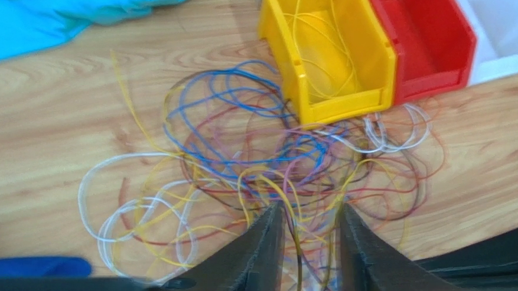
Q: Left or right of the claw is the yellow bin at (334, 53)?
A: right
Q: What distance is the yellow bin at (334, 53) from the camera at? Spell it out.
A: five hundred eight millimetres
